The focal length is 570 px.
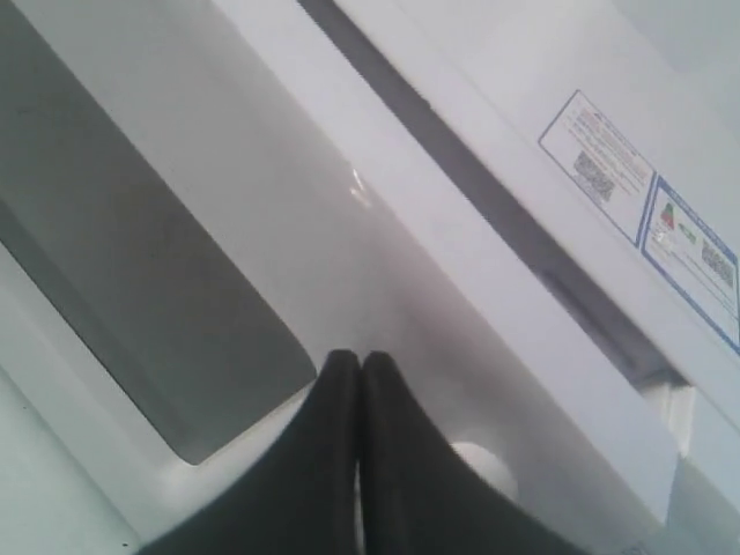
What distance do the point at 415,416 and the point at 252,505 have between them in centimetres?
3.4

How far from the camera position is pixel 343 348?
129 millimetres

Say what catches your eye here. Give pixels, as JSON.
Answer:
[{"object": "white door panel", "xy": [288, 232]}]

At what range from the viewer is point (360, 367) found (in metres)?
0.111

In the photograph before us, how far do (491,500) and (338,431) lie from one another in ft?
0.081

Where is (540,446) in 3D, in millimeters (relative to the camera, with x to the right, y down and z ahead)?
(34, 38, 113)

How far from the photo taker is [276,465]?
75 millimetres

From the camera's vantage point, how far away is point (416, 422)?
0.090 m

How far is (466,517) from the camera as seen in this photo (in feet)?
0.217

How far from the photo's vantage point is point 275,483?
71 mm

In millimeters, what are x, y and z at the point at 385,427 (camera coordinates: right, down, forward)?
(3, 27, 88)

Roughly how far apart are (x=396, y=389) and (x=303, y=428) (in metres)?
0.021

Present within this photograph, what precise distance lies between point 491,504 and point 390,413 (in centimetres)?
2.6

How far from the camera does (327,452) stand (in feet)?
0.260

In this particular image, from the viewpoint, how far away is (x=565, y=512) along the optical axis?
11.5cm
